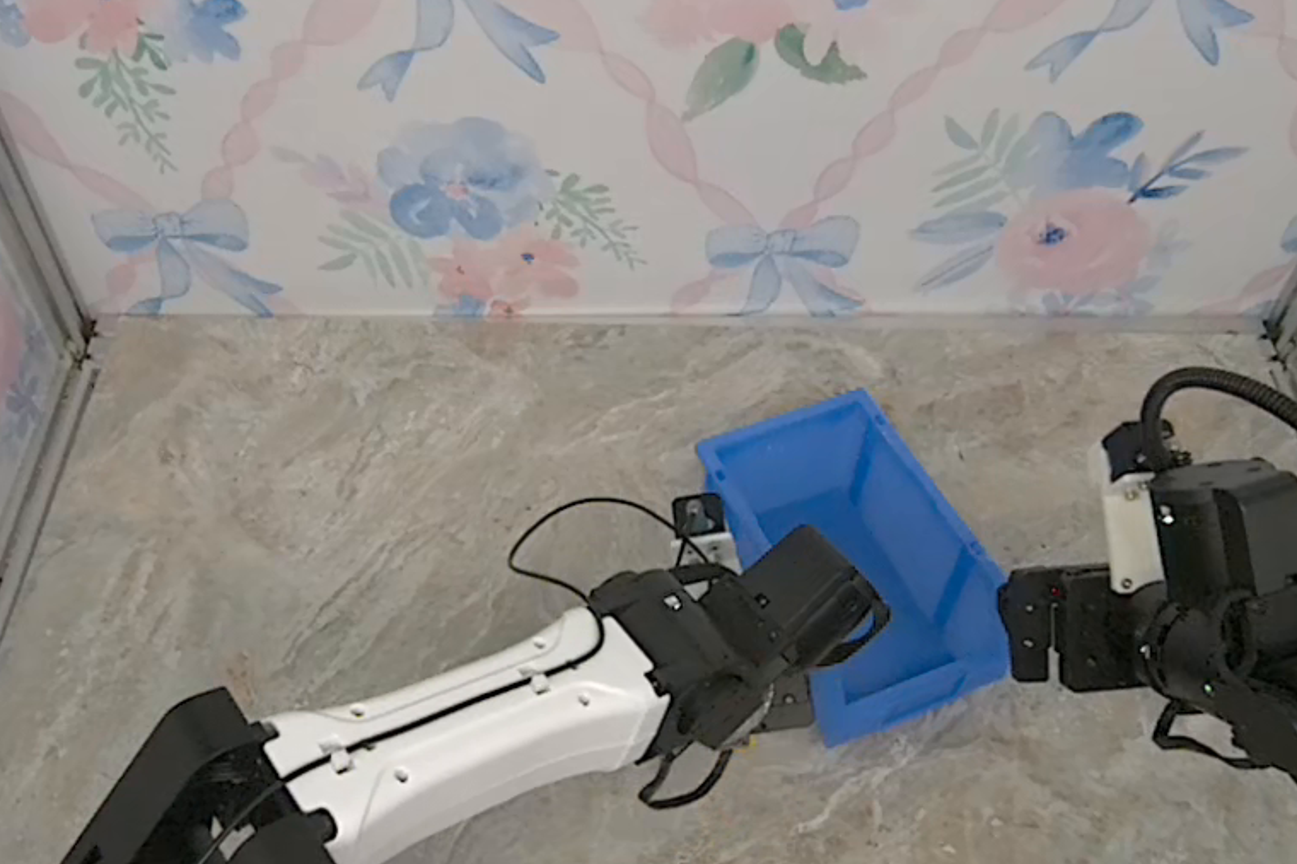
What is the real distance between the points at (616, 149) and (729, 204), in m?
0.119
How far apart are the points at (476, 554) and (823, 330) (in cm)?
40.8
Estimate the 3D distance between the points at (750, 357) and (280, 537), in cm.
46.1
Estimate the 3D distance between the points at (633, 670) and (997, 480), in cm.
63.7
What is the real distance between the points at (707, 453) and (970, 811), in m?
0.326
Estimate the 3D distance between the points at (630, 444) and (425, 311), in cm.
26.2
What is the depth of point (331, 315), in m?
1.237
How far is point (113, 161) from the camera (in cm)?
111.6
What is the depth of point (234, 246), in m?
1.194
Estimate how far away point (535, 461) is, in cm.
112.5
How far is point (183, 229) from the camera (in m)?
1.179
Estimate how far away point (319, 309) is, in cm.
124.7
